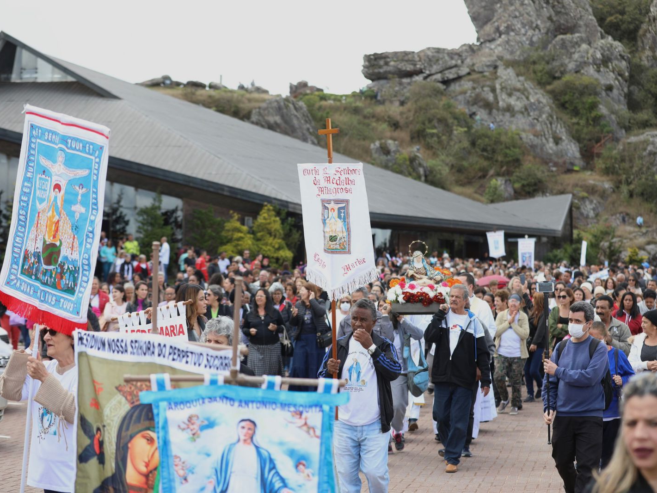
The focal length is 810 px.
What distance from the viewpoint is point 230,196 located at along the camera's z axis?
28.6 meters

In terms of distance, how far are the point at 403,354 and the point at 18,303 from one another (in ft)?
18.2

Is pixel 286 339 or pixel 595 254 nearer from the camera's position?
pixel 286 339

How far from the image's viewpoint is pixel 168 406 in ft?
14.1

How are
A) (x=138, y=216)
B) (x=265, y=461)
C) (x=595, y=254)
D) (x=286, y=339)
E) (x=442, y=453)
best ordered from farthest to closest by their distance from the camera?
(x=595, y=254) > (x=138, y=216) > (x=286, y=339) > (x=442, y=453) > (x=265, y=461)

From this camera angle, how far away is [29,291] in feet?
18.8

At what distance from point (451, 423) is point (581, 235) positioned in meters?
48.4

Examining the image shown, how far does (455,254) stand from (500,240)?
44.0 feet

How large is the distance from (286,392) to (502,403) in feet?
33.0

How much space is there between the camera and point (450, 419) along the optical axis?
380 inches

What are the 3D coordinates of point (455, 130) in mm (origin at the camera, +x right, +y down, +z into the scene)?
(12314, -11303, 78674)

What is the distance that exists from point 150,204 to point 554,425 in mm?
23910

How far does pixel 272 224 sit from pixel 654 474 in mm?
24291

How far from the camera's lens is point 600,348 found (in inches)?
279

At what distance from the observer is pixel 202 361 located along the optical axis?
461 centimetres

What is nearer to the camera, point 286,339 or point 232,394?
point 232,394

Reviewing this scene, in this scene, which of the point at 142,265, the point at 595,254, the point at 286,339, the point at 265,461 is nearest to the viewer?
the point at 265,461

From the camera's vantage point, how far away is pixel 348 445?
6807 millimetres

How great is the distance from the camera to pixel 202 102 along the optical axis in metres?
68.9

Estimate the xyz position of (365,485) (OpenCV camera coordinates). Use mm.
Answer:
(411, 2623, 8886)

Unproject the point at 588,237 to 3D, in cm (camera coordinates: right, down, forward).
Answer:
(1725, -57, 5365)

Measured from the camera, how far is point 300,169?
24.0ft

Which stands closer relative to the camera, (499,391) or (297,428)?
(297,428)
